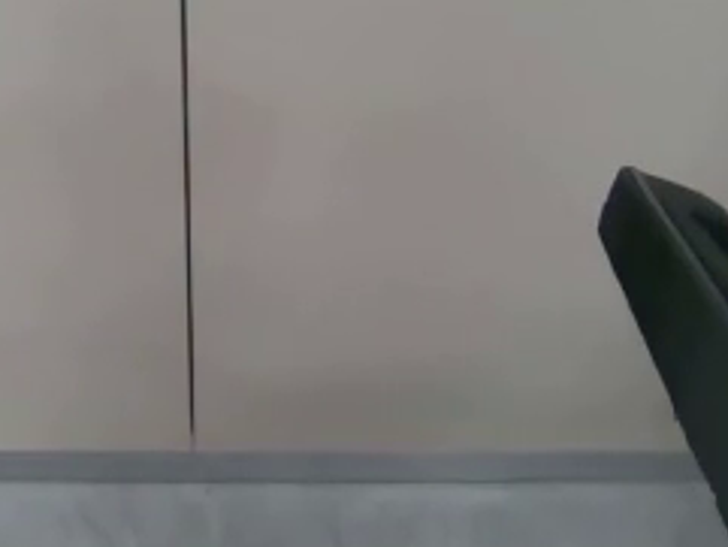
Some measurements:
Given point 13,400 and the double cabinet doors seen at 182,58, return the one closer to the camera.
double cabinet doors seen at 182,58
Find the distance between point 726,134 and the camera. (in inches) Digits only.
23.9
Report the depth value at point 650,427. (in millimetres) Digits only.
782
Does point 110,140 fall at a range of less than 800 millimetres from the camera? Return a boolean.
true
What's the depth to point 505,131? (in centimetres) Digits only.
58.0
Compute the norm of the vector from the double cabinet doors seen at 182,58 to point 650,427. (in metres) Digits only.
0.462
